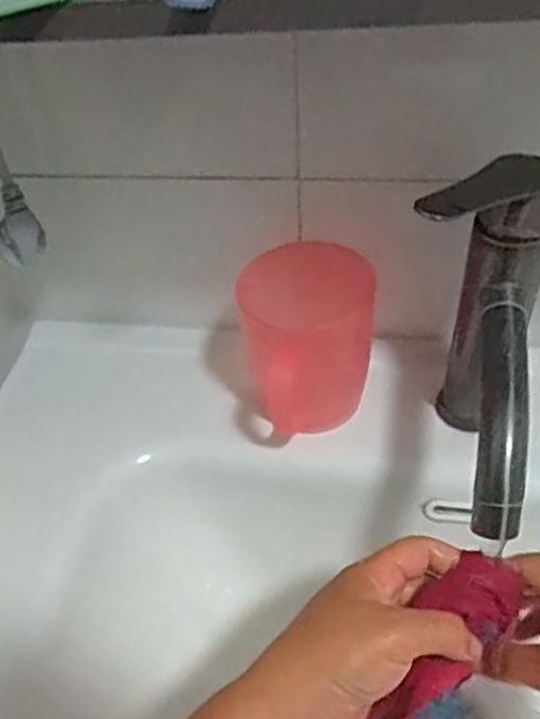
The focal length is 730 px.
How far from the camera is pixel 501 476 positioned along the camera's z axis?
357mm

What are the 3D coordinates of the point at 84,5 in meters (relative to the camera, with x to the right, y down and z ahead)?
(-0.079, -0.146, 0.326)

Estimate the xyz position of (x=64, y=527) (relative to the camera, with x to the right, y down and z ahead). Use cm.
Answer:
(-13.5, 11.0, 45.8)

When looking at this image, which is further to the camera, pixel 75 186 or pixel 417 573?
pixel 75 186

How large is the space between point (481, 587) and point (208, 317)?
31.5 centimetres

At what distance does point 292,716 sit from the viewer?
30.3 centimetres

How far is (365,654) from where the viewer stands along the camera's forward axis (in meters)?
0.314

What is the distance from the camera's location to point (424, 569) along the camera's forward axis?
37.6 centimetres

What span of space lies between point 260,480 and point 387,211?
0.852 feet

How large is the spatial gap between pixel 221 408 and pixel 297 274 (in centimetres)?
11.6

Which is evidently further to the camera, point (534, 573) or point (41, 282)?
point (41, 282)

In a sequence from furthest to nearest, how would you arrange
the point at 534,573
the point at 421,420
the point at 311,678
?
1. the point at 421,420
2. the point at 534,573
3. the point at 311,678

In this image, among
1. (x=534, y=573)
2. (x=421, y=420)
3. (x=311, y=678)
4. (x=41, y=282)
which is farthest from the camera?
(x=41, y=282)

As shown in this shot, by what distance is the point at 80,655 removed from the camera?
41.6 cm

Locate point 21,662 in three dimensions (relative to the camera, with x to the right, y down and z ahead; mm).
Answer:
(-148, 181, 402)

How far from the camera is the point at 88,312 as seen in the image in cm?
60.9

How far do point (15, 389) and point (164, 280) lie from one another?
0.479ft

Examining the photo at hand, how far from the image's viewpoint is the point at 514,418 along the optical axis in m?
0.363

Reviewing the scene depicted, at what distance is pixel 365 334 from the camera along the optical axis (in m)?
0.487

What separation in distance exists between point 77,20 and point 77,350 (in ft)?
0.976

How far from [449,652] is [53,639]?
0.768 feet

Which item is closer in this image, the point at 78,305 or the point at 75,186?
the point at 75,186

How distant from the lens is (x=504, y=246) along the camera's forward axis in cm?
41.7
